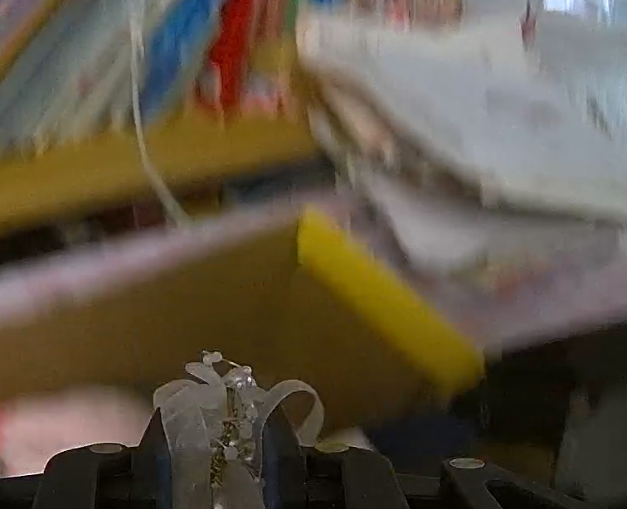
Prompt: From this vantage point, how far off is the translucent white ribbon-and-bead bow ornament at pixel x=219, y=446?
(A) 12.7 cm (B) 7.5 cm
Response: A

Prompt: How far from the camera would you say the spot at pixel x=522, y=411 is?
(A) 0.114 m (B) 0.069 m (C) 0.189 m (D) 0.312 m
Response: C

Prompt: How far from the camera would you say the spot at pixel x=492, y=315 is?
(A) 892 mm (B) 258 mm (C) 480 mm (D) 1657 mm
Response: C

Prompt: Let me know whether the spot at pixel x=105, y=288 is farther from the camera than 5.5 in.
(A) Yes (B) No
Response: A

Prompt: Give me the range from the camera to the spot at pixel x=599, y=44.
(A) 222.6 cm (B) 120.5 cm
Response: B

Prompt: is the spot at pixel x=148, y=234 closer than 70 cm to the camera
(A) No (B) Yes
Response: B

